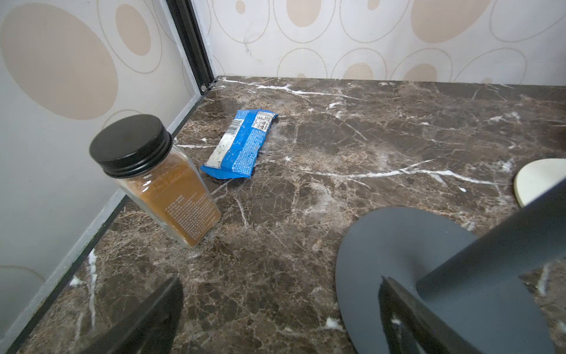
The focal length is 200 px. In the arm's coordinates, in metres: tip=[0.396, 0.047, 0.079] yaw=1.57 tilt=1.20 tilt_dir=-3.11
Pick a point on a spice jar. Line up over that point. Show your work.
Spice jar: at (134, 151)
Where the gripper would land: (286, 316)
Gap right in the image ≈ -0.081 m
Gap up in the image ≈ 0.058 m
Image right, in the arm's axes = (cos(yaw), sin(yaw)) = (cos(1.57), sin(1.57)) = (0.001, 1.000)
Image up, in the arm's axes = (-sin(yaw), cos(yaw)) = (-1.000, 0.001)
Move = gap right * image right + gap up * image up = -0.081 * (0.001, 1.000) + 0.058 * (-1.000, 0.001) = (-0.058, -0.081) m
New position = tip + move = (0.396, 0.047) + (-0.058, -0.081) = (0.338, -0.034) m
Distance to move = sqrt((-0.058)^2 + (-0.081)^2) = 0.100 m
Already lined up (within 0.02 m)? 0.100 >= 0.02, so no
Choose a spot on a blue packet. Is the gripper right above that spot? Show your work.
Blue packet: at (230, 162)
Where the gripper would land: (286, 316)
Gap right in the image ≈ -0.063 m
Gap up in the image ≈ 0.140 m
Image right, in the arm's axes = (cos(yaw), sin(yaw)) = (cos(1.57), sin(1.57)) = (0.001, 1.000)
Image up, in the arm's axes = (-sin(yaw), cos(yaw)) = (-1.000, 0.001)
Move = gap right * image right + gap up * image up = -0.063 * (0.001, 1.000) + 0.140 * (-1.000, 0.001) = (-0.140, -0.063) m
New position = tip + move = (0.396, 0.047) + (-0.140, -0.063) = (0.256, -0.016) m
Distance to move = sqrt((-0.140)^2 + (-0.063)^2) = 0.154 m
Lined up (within 0.02 m)? 0.154 >= 0.02, so no
